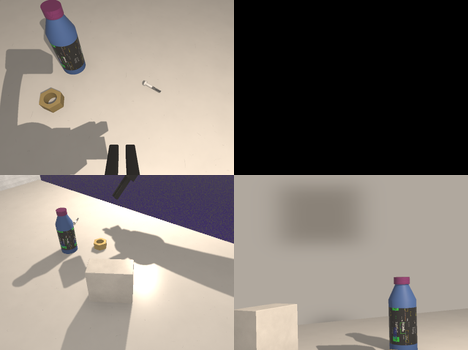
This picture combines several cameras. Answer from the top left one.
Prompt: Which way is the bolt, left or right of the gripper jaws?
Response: right

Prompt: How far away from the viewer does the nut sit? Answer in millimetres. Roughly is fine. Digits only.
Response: 286

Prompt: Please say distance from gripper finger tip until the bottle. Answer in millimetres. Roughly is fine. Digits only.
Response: 202

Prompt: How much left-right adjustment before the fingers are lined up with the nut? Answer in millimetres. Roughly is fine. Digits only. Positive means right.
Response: -144

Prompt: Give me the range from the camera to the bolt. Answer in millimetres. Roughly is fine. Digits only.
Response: 307

